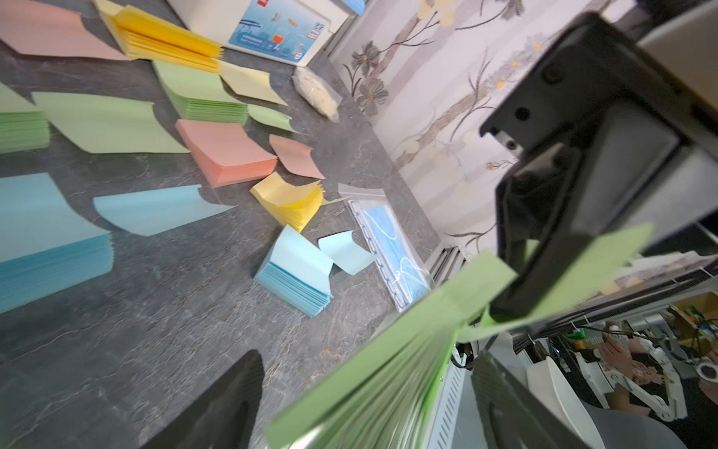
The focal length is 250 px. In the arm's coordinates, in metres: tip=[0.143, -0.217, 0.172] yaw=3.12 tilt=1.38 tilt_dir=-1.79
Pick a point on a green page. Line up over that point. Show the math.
Green page: at (106, 124)
Spot straight below the gripper: (198, 430)
Offset right in the picture ≈ -0.167 m
Offset up in the picture ≈ 0.174 m
Picture right, in the arm's axes = (cos(yaw), sin(yaw)) = (cos(3.12), sin(3.12)) = (-1.000, 0.022)
Picture up, in the arm's axes = (-sin(yaw), cos(yaw)) = (-0.022, -1.000)
Move = offset right × picture right + offset up × picture up = -0.167 × (-1.000, 0.022) + 0.174 × (-0.022, -1.000) = (0.163, -0.178) m
Target = tip + move = (0.143, -0.217) + (0.163, -0.178) = (0.306, -0.395) m
Length of the move = √(0.163² + (-0.178)²) = 0.241 m
Already lined up (within 0.02 m)? 0.241 ≥ 0.02, so no
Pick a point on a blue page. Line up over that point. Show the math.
Blue page: at (146, 212)
Spot straight below the gripper: (198, 430)
Offset right in the picture ≈ -0.105 m
Offset up in the picture ≈ 0.123 m
Picture right, in the arm's axes = (cos(yaw), sin(yaw)) = (cos(3.12), sin(3.12)) = (-1.000, 0.022)
Picture up, in the arm's axes = (-sin(yaw), cos(yaw)) = (-0.022, -1.000)
Move = offset right × picture right + offset up × picture up = -0.105 × (-1.000, 0.022) + 0.123 × (-0.022, -1.000) = (0.102, -0.125) m
Target = tip + move = (0.143, -0.217) + (0.102, -0.125) = (0.245, -0.342) m
Length of the move = √(0.102² + (-0.125)²) = 0.161 m
Already lined up (within 0.02 m)? 0.161 ≥ 0.02, so no
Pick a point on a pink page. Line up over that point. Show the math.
Pink page: at (292, 152)
Spot straight below the gripper: (198, 430)
Offset right in the picture ≈ -0.016 m (measured parallel to the ground, though from here the point appears right of the landing spot)
Offset up in the picture ≈ 0.327 m
Picture right, in the arm's axes = (cos(yaw), sin(yaw)) = (cos(3.12), sin(3.12)) = (-1.000, 0.022)
Picture up, in the arm's axes = (-sin(yaw), cos(yaw)) = (-0.022, -1.000)
Move = offset right × picture right + offset up × picture up = -0.016 × (-1.000, 0.022) + 0.327 × (-0.022, -1.000) = (0.009, -0.327) m
Target = tip + move = (0.143, -0.217) + (0.009, -0.327) = (0.152, -0.544) m
Length of the move = √(0.009² + (-0.327)²) = 0.327 m
Already lined up (within 0.02 m)? 0.327 ≥ 0.02, so no
